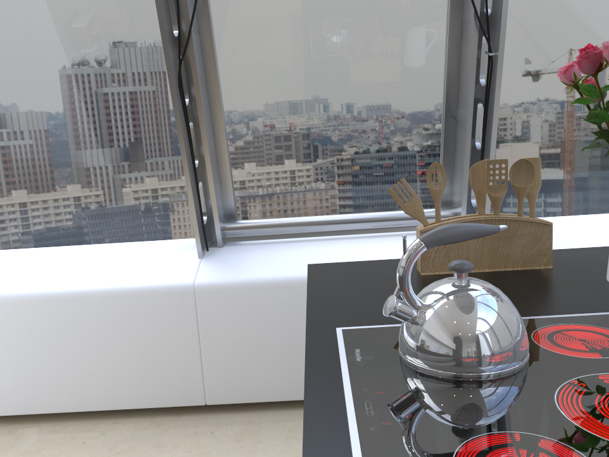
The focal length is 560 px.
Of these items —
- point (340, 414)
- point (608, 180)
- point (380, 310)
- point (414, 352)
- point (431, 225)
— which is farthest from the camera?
point (608, 180)

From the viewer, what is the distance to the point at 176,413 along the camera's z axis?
2640 mm

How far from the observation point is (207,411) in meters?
2.64

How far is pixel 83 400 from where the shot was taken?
2.59 metres

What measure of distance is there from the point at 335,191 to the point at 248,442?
4.15ft

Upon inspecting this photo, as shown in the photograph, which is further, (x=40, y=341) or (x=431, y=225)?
(x=40, y=341)

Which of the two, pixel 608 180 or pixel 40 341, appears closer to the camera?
pixel 40 341

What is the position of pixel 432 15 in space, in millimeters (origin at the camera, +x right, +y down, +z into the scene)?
(568, -947, 2505)

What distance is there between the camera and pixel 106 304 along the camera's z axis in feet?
8.24

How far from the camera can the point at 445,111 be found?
267cm

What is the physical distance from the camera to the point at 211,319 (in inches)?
99.1

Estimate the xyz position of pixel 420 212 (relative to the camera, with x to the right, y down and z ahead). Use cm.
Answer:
(32, -5, 154)

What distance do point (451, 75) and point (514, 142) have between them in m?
0.48

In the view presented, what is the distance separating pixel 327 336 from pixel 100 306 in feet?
5.61

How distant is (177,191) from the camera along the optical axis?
9.41ft

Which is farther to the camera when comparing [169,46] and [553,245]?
[553,245]

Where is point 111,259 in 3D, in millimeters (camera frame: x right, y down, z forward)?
(-939, 151, 2734)

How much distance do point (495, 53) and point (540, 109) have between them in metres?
0.53

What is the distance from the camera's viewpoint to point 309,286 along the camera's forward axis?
149 cm

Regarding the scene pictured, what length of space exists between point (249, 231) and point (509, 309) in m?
1.98

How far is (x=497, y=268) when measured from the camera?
59.9 inches

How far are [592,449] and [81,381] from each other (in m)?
2.38

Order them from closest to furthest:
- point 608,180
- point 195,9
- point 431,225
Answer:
point 431,225 → point 195,9 → point 608,180
